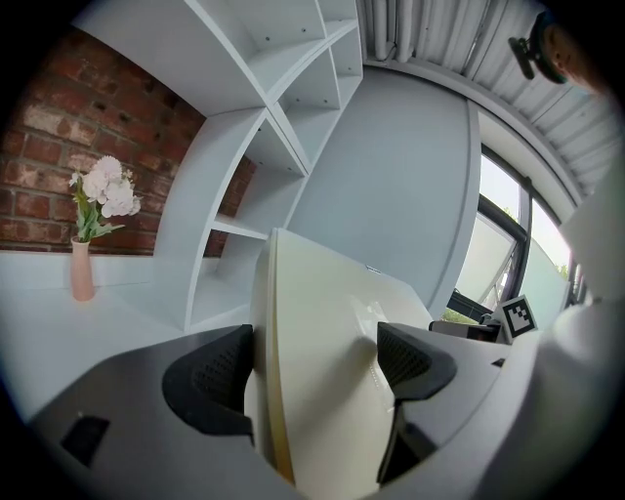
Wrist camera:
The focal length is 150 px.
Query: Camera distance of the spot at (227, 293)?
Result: The estimated depth of the spot at (227, 293) from the camera is 46 centimetres.
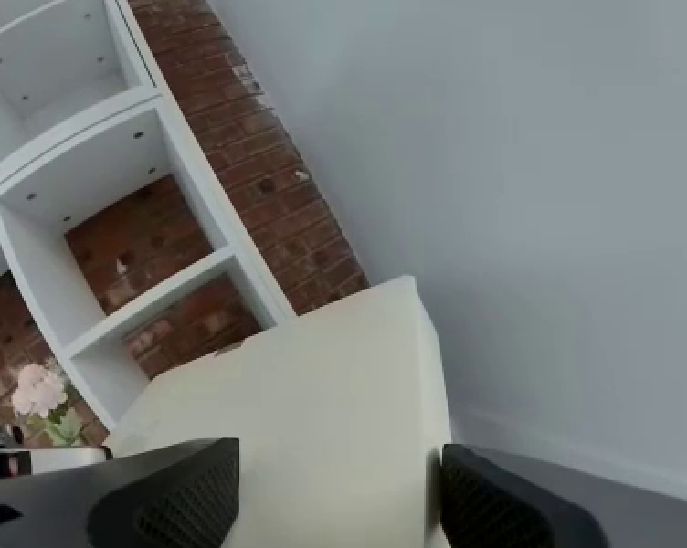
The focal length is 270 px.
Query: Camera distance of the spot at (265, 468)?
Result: The estimated depth of the spot at (265, 468) from the camera is 9 centimetres.
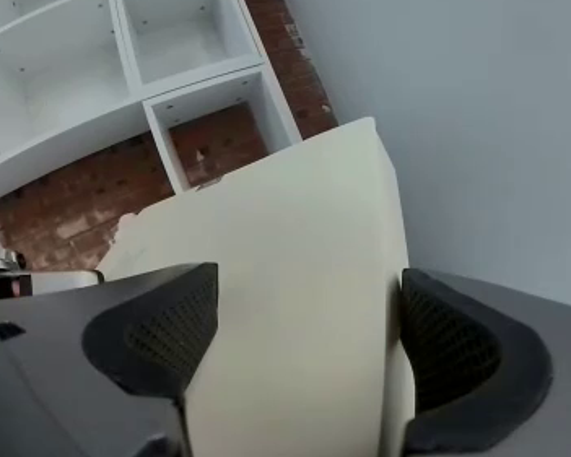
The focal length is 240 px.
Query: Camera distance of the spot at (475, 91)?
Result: The estimated depth of the spot at (475, 91) from the camera is 38 centimetres.
